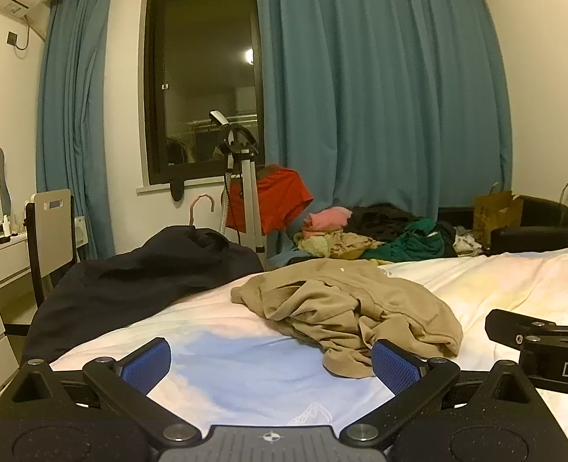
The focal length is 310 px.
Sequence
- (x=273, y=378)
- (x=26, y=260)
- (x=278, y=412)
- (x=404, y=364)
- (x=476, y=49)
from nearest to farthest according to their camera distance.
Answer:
(x=404, y=364) → (x=278, y=412) → (x=273, y=378) → (x=26, y=260) → (x=476, y=49)

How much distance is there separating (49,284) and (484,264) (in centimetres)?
181.8

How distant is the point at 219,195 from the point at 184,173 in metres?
0.26

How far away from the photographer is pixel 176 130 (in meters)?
1.80

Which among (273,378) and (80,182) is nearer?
(273,378)

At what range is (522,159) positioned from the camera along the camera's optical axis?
1516 millimetres

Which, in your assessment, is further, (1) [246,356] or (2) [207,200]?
(2) [207,200]

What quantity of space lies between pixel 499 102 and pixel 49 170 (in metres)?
2.98

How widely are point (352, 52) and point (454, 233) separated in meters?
1.12

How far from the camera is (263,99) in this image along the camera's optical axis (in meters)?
1.59

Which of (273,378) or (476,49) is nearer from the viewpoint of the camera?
(273,378)

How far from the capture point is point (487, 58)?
1532mm

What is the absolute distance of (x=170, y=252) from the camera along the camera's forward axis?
577mm

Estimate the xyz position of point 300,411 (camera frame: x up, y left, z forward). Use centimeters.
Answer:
(-20.4, -2.1, 31.1)

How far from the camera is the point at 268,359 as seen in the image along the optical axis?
41.5cm

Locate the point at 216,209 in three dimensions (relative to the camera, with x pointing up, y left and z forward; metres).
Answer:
(0.128, 0.386, 1.750)

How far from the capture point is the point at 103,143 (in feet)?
5.39

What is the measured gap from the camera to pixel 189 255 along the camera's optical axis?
59.3cm

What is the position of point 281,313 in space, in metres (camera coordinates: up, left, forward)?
(-0.125, 0.004, 0.462)

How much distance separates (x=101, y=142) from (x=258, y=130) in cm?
97.4

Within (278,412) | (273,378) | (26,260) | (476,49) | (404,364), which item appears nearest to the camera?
(404,364)

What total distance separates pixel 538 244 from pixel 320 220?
1077 mm

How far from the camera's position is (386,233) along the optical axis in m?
1.40
